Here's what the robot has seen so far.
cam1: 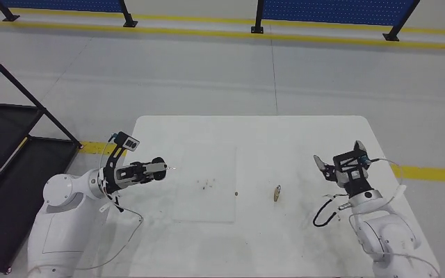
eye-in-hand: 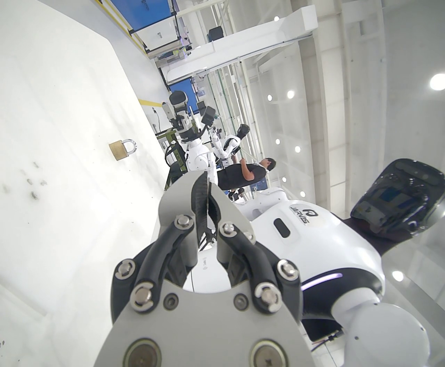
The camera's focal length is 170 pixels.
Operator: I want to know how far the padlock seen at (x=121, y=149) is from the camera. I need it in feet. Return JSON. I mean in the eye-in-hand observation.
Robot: {"answer_ft": 1.4}
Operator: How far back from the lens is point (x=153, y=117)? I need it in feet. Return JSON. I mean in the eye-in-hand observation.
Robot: {"answer_ft": 10.5}
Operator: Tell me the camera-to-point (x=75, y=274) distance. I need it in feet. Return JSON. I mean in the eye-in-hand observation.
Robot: {"answer_ft": 0.7}
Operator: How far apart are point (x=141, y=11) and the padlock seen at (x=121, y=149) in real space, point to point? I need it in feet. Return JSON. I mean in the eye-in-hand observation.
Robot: {"answer_ft": 13.7}
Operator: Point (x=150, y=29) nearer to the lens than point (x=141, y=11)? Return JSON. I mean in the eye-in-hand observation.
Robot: {"answer": false}
